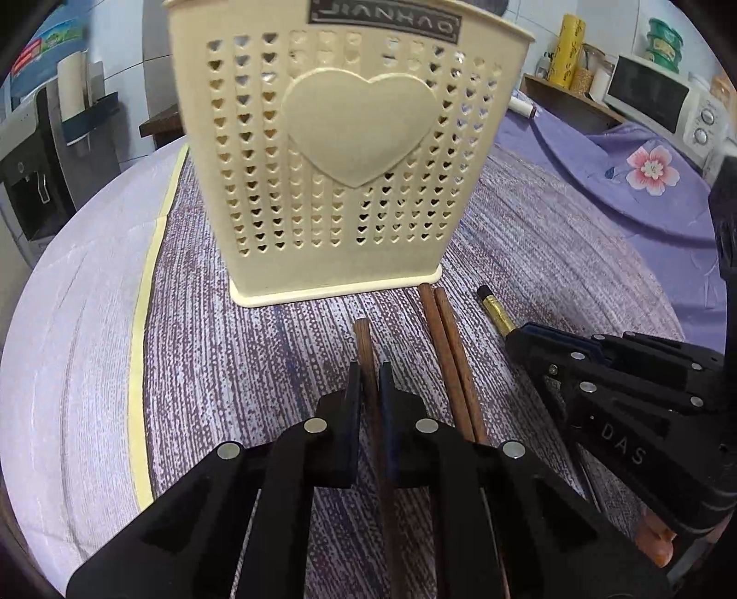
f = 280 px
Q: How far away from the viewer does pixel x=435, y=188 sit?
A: 0.124 metres.
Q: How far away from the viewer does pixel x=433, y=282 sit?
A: 0.178 metres.
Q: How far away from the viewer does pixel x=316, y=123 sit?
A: 0.085 metres.
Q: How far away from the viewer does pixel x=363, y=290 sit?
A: 0.165 metres.
